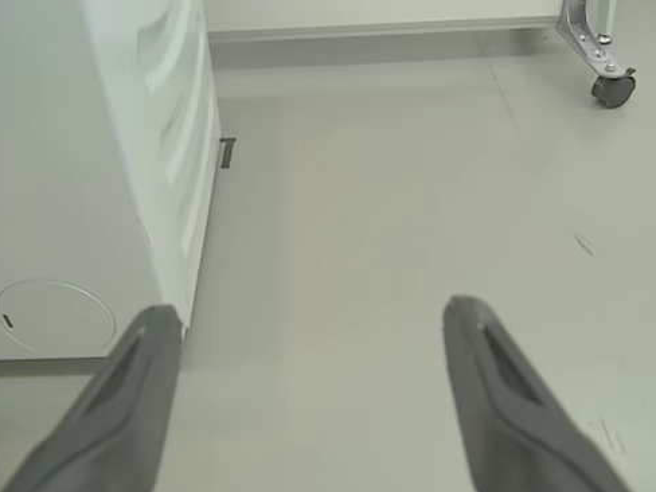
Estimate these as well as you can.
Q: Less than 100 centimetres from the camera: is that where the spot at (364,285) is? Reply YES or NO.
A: YES.
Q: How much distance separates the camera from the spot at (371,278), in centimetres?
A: Its depth is about 76.4 centimetres.
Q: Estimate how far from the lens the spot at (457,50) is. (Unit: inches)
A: Depth: 46.6 inches.
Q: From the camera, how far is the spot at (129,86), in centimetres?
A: It's about 50.8 centimetres away.
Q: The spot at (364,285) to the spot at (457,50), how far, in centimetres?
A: Somewhere around 60.7 centimetres.
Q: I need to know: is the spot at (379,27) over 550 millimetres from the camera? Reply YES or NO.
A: YES.
